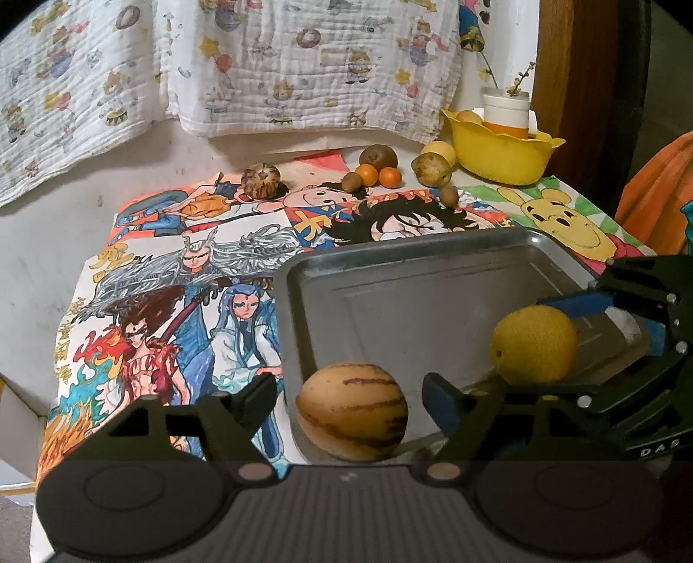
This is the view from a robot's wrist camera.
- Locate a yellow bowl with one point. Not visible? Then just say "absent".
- (497, 151)
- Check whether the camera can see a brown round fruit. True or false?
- true
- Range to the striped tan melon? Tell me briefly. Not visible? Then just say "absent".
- Its depth is about 0.12 meters.
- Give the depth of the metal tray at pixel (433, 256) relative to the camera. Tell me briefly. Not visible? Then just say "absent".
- 0.31 meters, roughly.
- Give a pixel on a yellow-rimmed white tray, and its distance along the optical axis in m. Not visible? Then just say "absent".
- absent
